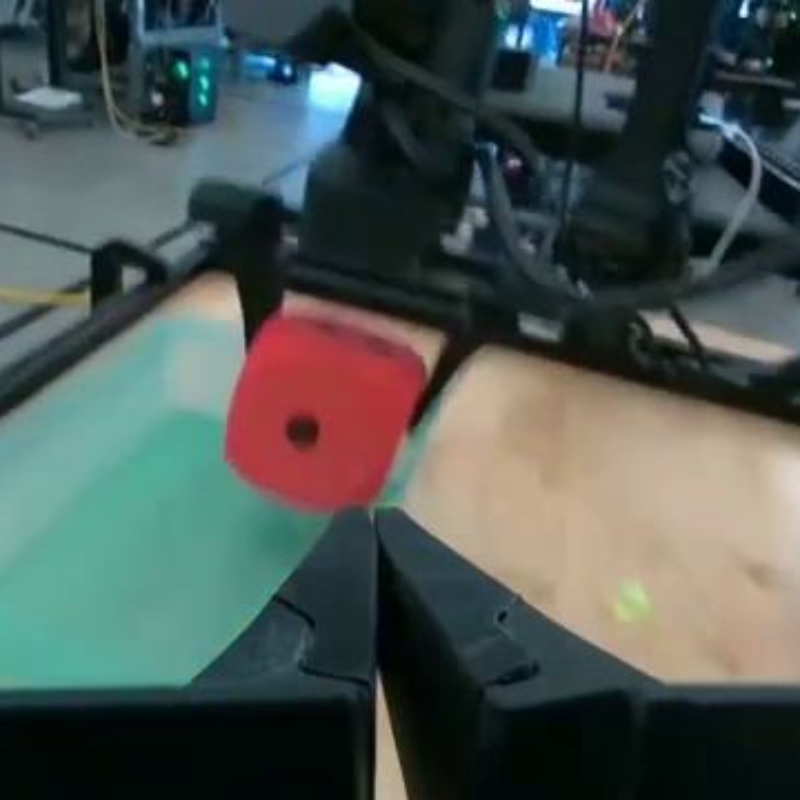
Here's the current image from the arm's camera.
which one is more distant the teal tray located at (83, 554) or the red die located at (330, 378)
the teal tray
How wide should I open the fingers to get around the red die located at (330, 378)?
7.5 centimeters
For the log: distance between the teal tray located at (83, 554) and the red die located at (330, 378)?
16.2 centimeters
